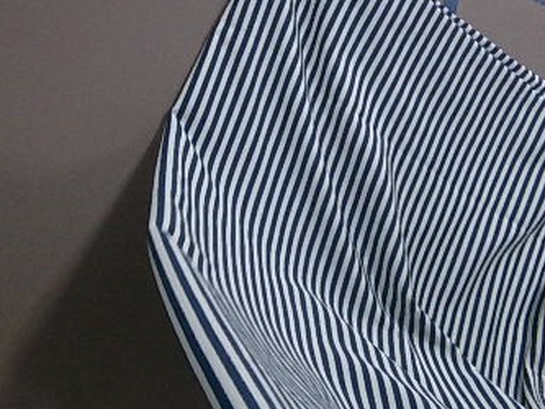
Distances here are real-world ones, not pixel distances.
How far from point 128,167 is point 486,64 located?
22.8cm

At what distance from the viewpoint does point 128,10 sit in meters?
0.410

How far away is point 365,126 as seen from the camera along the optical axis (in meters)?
0.424

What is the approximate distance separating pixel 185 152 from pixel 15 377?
0.141 m

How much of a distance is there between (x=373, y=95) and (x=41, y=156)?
0.610ft

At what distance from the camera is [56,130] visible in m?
0.391

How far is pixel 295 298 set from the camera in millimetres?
402

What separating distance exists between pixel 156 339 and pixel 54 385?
2.13 inches

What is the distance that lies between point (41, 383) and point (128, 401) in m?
0.043

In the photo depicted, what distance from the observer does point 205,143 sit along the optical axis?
41.0 cm

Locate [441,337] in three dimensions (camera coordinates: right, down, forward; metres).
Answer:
(0.096, 0.076, 0.429)

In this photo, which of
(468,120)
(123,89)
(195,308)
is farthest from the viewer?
(468,120)

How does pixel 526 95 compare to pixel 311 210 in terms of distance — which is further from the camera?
pixel 526 95

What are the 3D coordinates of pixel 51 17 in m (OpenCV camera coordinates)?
(-0.113, -0.096, 0.398)

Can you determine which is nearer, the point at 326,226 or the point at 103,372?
the point at 103,372

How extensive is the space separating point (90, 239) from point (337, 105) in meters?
0.153

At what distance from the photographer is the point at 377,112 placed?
44.0cm

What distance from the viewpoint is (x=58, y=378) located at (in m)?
0.375

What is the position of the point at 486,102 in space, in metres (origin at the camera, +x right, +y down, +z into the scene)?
(0.131, -0.062, 0.464)

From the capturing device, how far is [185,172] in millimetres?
401

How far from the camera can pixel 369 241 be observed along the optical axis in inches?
16.75

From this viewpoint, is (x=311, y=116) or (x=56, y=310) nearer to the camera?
(x=56, y=310)

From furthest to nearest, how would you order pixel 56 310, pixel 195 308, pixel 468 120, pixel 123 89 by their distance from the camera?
pixel 468 120
pixel 123 89
pixel 56 310
pixel 195 308
